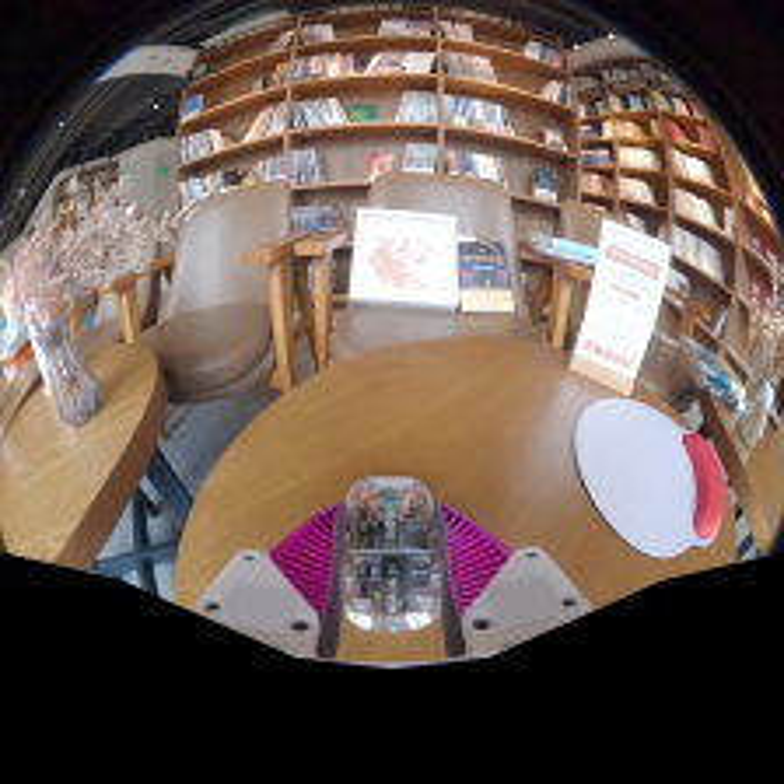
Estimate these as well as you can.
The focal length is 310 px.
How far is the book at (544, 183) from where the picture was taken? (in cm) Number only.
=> 142.9
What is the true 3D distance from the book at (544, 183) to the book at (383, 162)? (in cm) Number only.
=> 103.7
